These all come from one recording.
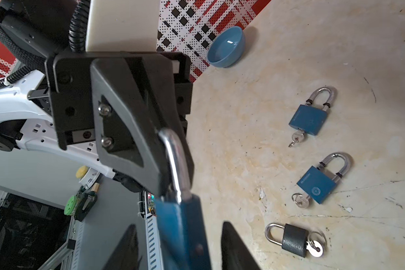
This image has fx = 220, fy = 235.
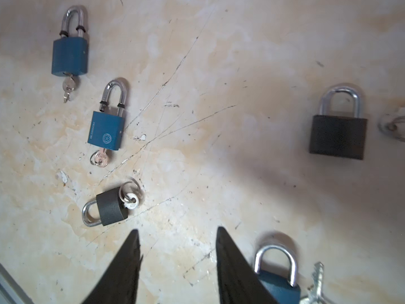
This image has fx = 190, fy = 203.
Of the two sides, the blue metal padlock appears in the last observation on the left.
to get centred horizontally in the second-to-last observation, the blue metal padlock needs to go left.
